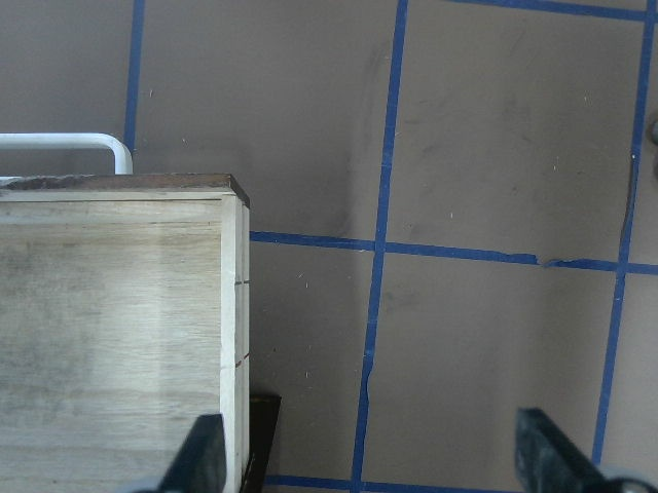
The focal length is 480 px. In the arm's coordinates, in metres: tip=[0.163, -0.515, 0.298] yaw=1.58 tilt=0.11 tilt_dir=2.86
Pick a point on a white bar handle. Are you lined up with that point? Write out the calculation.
White bar handle: at (10, 141)
Spot straight below the gripper: (337, 307)
Offset right in the image ≈ -0.218 m
Offset up in the image ≈ 0.132 m
Image right, in the arm's axes = (cos(yaw), sin(yaw)) = (cos(1.58), sin(1.58)) = (-0.009, 1.000)
Image up, in the arm's axes = (-sin(yaw), cos(yaw)) = (-1.000, -0.009)
Move = offset right * image right + offset up * image up = -0.218 * (-0.009, 1.000) + 0.132 * (-1.000, -0.009) = (-0.130, -0.219) m
New position = tip + move = (0.163, -0.515) + (-0.130, -0.219) = (0.033, -0.734) m
Distance to move = sqrt((-0.130)^2 + (-0.219)^2) = 0.255 m
Lined up (within 0.02 m)? 0.255 >= 0.02, so no
